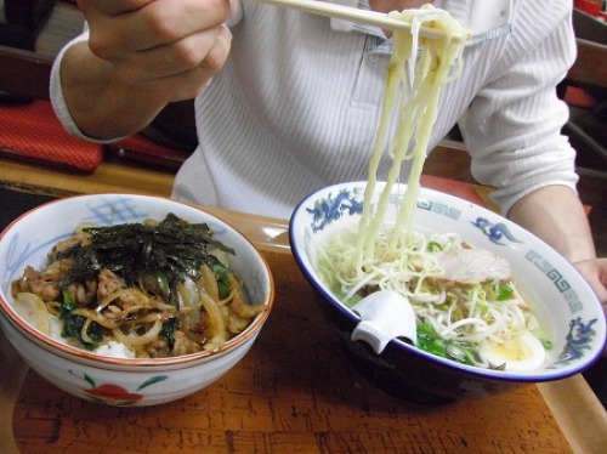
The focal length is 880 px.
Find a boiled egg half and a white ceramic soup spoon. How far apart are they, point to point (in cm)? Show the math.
Boiled egg half: at (516, 353), depth: about 60.8 cm
White ceramic soup spoon: at (384, 319), depth: about 55.8 cm
Gap across the image: about 10.0 cm
Depth gap = 60.8 - 55.8 = 5.0 cm
Distance = sqrt(gap across the image^2 + depth gap^2) = sqrt(10.0^2 + 5.0^2) = 11.2 cm
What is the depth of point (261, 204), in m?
0.863
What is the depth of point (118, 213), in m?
0.629
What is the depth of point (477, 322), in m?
0.622
